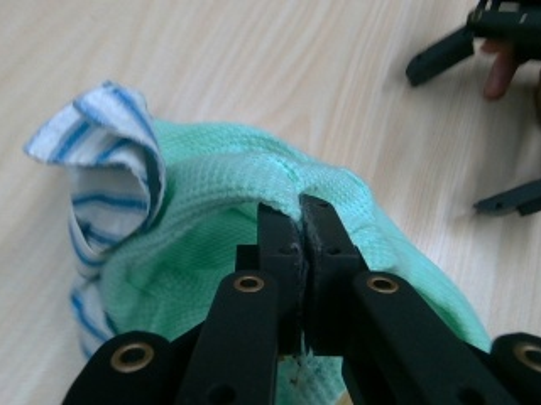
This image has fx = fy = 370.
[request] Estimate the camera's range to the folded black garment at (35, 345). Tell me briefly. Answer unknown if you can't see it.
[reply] unknown
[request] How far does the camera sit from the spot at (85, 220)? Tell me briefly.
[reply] It's roughly 14.6 cm from the lens.
